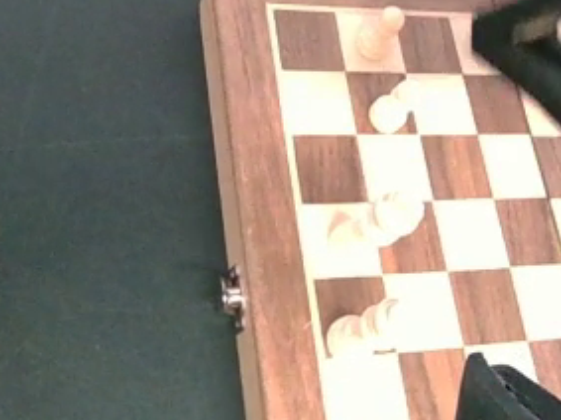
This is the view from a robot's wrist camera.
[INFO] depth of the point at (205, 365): 0.309m
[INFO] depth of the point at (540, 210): 0.354m
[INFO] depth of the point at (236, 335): 0.313m
